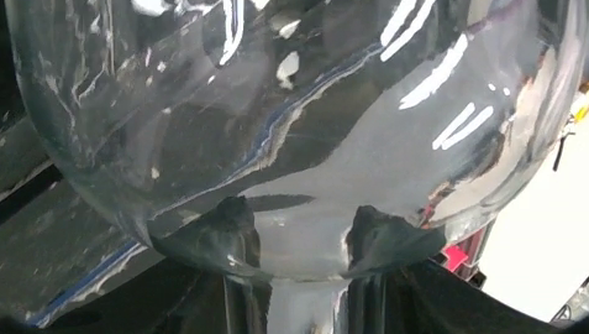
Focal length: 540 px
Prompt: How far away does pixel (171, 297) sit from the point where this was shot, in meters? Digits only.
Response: 0.085

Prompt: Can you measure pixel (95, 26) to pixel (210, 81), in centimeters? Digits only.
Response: 1.9

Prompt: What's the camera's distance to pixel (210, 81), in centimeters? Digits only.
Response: 7.3

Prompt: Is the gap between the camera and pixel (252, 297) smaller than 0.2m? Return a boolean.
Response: true

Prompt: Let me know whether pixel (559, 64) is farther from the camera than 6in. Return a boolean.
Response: false

